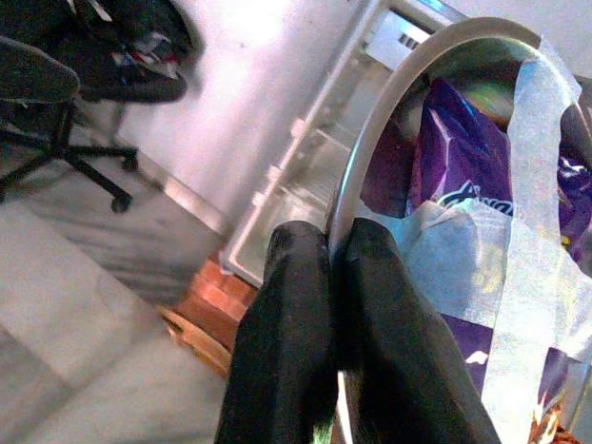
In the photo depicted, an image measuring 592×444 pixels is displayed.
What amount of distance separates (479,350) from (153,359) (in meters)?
0.982

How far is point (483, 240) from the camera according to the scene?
0.111m

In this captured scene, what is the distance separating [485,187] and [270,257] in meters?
0.078

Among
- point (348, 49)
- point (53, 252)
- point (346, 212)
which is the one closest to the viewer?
point (346, 212)

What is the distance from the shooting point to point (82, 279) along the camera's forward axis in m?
1.024

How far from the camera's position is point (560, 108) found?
0.136 metres

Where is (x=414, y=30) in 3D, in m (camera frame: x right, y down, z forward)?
(0.241, -0.390, 0.776)

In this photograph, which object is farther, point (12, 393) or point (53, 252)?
point (53, 252)

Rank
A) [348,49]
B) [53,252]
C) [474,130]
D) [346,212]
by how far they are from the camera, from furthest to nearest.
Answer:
[53,252] > [348,49] > [474,130] > [346,212]

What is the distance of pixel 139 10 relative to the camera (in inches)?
42.21

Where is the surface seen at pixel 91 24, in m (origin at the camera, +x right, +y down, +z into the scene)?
(-0.494, -0.479, 0.921)

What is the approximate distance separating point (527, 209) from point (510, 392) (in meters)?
0.056

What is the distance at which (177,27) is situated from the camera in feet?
3.938

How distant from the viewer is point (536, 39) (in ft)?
0.459

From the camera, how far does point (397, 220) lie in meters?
0.121

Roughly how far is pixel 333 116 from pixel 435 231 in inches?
30.78

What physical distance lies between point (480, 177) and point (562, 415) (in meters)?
0.098

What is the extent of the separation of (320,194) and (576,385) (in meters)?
0.853

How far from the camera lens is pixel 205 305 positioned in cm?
107.2

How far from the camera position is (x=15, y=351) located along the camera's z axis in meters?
0.828

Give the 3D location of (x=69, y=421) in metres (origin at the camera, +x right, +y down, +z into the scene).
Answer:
(-0.455, 0.403, 0.781)

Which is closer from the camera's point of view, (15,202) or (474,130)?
(474,130)

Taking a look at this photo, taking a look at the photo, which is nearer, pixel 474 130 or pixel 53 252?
pixel 474 130
